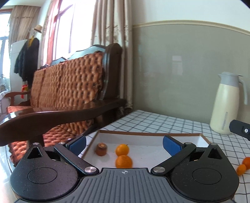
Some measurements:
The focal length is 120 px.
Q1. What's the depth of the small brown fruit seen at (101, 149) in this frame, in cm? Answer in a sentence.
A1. The small brown fruit seen at (101, 149) is at a depth of 28.0 cm.

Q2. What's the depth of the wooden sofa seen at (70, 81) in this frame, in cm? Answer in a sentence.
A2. The wooden sofa seen at (70, 81) is at a depth of 74.3 cm.

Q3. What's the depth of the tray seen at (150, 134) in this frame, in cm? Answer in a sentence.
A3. The tray seen at (150, 134) is at a depth of 32.6 cm.

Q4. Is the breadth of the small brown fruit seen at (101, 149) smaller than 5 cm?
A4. yes

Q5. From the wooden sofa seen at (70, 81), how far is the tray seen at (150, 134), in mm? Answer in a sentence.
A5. Taking depth into account, the wooden sofa seen at (70, 81) and the tray seen at (150, 134) are 672 mm apart.

